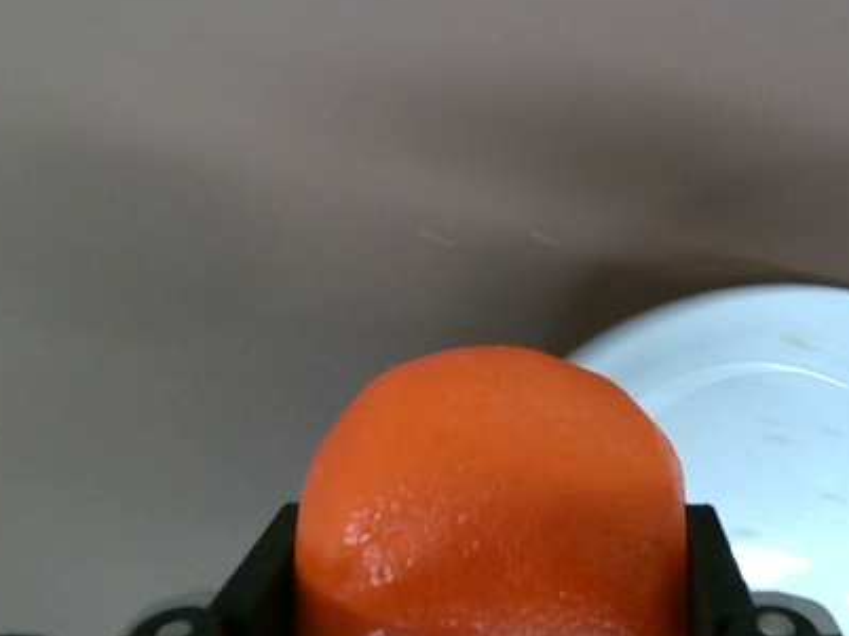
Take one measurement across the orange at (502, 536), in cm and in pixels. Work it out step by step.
True size ~ 6.1 cm
Edges: (296, 536), (685, 536)
Size in the image = 685 - 296 = 389 px
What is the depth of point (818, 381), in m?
0.322
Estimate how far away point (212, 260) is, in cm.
31.4
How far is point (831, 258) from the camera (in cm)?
31.7
